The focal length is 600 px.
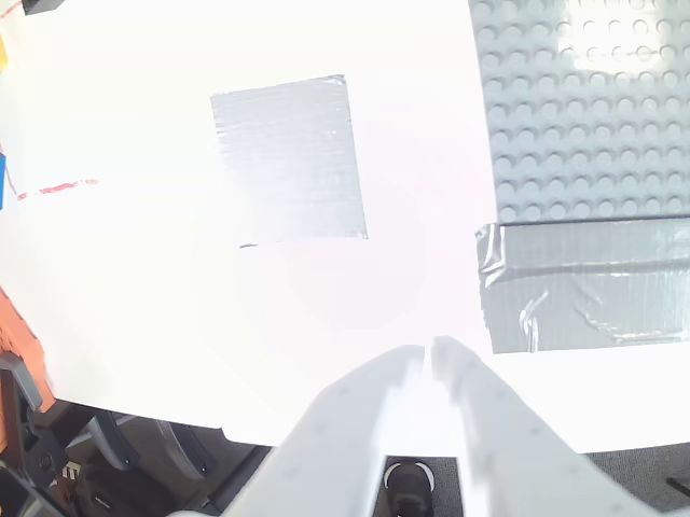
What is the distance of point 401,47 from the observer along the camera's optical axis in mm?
175

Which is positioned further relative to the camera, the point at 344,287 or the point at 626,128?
the point at 344,287

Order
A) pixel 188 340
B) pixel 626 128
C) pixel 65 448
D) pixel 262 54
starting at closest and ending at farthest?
pixel 626 128 < pixel 262 54 < pixel 188 340 < pixel 65 448

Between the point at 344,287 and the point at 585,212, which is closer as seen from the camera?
the point at 585,212

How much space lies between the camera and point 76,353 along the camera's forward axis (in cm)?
27.2

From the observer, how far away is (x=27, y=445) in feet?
0.869

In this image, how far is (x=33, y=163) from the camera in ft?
0.757

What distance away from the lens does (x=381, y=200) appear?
0.196 meters

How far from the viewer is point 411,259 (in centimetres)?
20.2

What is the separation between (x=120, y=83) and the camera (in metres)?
0.203

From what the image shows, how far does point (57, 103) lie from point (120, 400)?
158 millimetres

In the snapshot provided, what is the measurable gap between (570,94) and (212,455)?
0.378 metres

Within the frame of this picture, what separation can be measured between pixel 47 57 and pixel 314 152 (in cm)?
13.4

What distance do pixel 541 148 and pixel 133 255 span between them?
17.0cm

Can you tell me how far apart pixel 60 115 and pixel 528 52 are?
0.191 metres

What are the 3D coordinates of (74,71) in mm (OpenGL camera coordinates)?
(-127, 69, -206)

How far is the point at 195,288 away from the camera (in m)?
0.230

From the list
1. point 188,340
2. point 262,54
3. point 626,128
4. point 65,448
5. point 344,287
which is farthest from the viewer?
point 65,448

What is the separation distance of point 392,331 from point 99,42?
16.3cm

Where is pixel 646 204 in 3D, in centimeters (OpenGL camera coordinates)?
(8.6, 1.0, -17.1)

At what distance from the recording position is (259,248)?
215mm

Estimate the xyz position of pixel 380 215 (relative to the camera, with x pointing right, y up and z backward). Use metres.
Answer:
(0.001, 0.007, -0.199)
